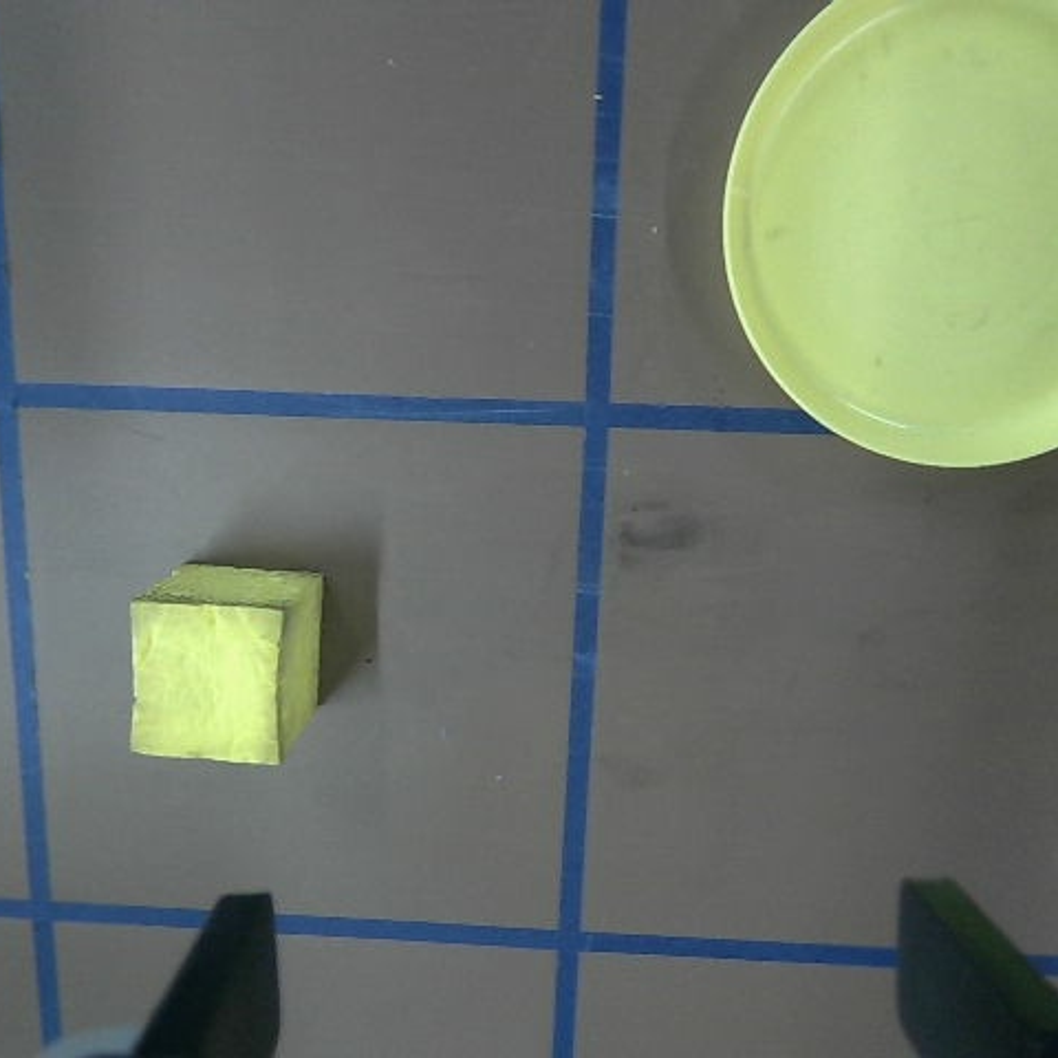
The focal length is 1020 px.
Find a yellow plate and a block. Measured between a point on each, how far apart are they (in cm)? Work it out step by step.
Yellow plate: at (966, 192), depth: about 38.2 cm
Block: at (225, 640), depth: about 37.5 cm
Gap across the image: about 32.2 cm
Depth gap = 38.2 - 37.5 = 0.7 cm
Distance = sqrt(gap across the image^2 + depth gap^2) = sqrt(32.2^2 + 0.7^2) = 32.2 cm
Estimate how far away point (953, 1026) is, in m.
0.127
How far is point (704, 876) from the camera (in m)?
0.451
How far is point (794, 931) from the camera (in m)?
0.455
